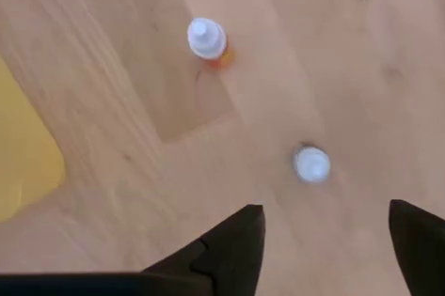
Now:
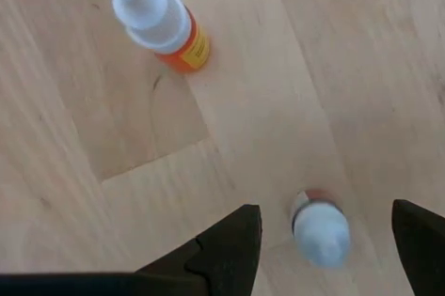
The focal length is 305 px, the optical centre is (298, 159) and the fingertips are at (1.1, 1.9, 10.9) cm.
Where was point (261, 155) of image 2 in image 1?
[269, 121]
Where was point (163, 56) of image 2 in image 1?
[206, 61]
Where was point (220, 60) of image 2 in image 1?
[240, 60]
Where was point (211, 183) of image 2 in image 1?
[238, 142]
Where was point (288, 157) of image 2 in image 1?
[286, 121]
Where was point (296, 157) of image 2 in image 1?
[292, 121]
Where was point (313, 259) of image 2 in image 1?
[307, 177]
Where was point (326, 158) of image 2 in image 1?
[310, 120]
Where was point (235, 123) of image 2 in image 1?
[252, 101]
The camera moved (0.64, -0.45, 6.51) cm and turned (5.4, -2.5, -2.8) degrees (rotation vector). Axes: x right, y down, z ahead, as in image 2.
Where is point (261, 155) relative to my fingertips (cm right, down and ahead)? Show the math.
Match in image 1: (269, 121)
Lens distortion: small
Corrected for the turn = (269, 121) rotated by (-5.4, 2.5, 2.8) degrees = (284, 149)
Parallax in x = 284 − 261 = 23 px
Pixels from centre = 284 − 298 = -14 px
Depth = (focal length × move right − pixels from centre × move ahead) / parallax = (305 × 0.64 − (-14) × 6.51) / 23 = (195.2 − (-91.14)) / 23 = 286.34 / 23 = 12.4 cm
Right of the camera = (x − centre x) × depth / focal length = (261 − 298) × 12.4 / 305 = -1.5 cm
Down from the camera = (y − centre y) × depth / focal length = (155 − 159) × 12.4 / 305 = -0.2 cm
Offset = (right, down, depth) − fingertips = (-1.5, -0.2, 12.4) − (1.1, 1.9, 10.9) = (-2.6, -2.1, 1.5) cm
Between the fingers? no
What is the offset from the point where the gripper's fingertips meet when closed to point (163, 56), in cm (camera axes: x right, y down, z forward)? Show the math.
Match in image 1: (206, 61)
Lens distortion: small
Corrected for the turn = (206, 61) rotated by (-5.4, 2.5, 2.8) degrees = (226, 89)
Parallax in x = 226 − 163 = 63 px
Pixels from centre = 226 − 298 = -72 px
Depth = (focal length × move right − pixels from centre × move ahead) / parallax = (305 × 0.64 − (-72) × 6.51) / 63 = (195.2 − (-468.72)) / 63 = 663.92 / 63 = 10.5 cm
Right of the camera = (x − centre x) × depth / focal length = (163 − 298) × 10.5 / 305 = -4.6 cm
Down from the camera = (y − centre y) × depth / focal length = (56 − 159) × 10.5 / 305 = -3.5 cm
Offset = (right, down, depth) − fingertips = (-4.6, -3.5, 10.5) − (1.1, 1.9, 10.9) = (-5.7, -5.4, -0.4) cm
Between the fingers? no
